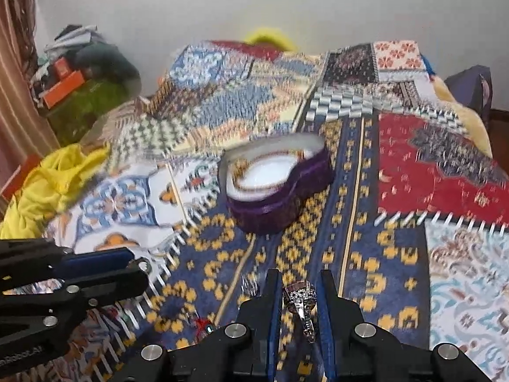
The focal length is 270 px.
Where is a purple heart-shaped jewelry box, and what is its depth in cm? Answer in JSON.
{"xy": [263, 212], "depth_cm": 19.0}
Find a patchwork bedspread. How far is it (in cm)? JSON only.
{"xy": [423, 233], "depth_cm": 16.7}
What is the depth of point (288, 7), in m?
1.095
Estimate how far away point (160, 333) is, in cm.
15.2
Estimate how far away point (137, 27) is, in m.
1.164
